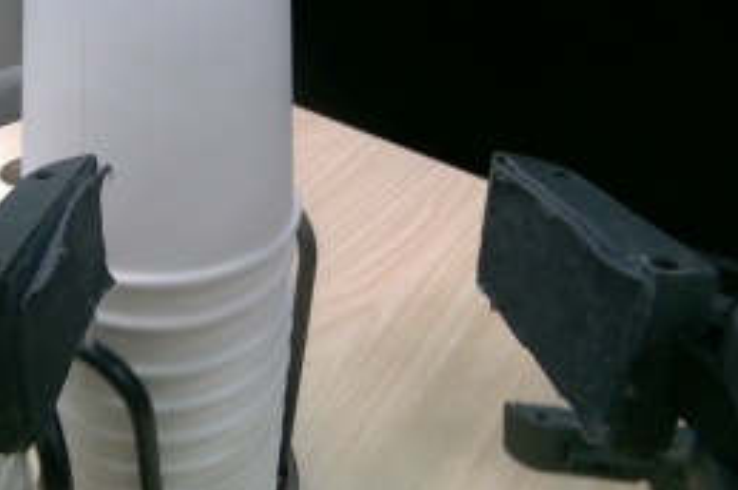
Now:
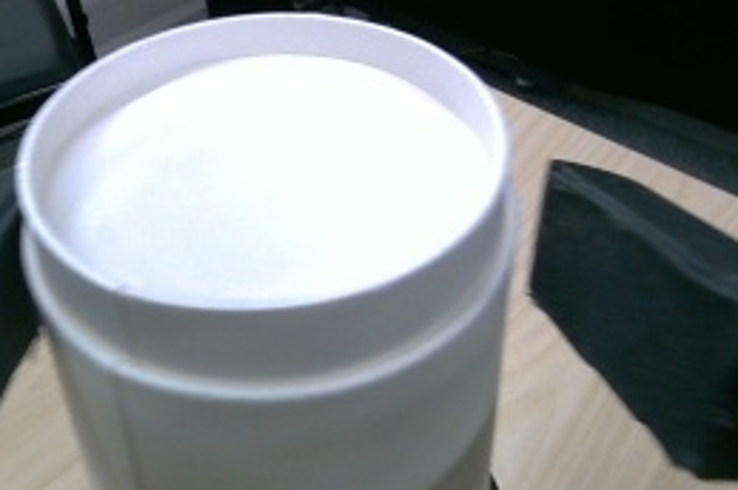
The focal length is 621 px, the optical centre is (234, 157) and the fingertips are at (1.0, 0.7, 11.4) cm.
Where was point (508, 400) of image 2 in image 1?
[340, 313]
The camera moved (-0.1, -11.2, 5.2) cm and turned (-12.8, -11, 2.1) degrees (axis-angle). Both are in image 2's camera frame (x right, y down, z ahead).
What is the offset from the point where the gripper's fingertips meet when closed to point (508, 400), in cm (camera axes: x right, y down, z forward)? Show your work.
In image 1: (340, 313)
Lens distortion: small
With the camera's turn undone = (340, 313) rotated by (12.8, 11, -2.1) degrees = (467, 169)
Shift in y = 169 − 400 = -231 px
Pixels from centre = 169 − 157 = 12 px
Depth = (focal length × move down − pixels from centre × move ahead) ÷ shift = (621 × (-11.2) − 12 × 5.2) ÷ (-231) = (-6955.2 − 62.4) ÷ (-231) = -7017.6 ÷ (-231) = 30.4 cm
Right of the camera = (x − centre x) × depth ÷ focal length = (508 − 234) × 30.4 ÷ 621 = 13.4 cm
Down from the camera = (y − centre y) × depth ÷ focal length = (400 − 157) × 30.4 ÷ 621 = 11.9 cm
From the fingertips = (right, down, depth) − fingertips = (13.4, 11.9, 30.4) − (1.0, 0.7, 11.4) = (12.4, 11.2, 19.0) cm
Between the fingers? no
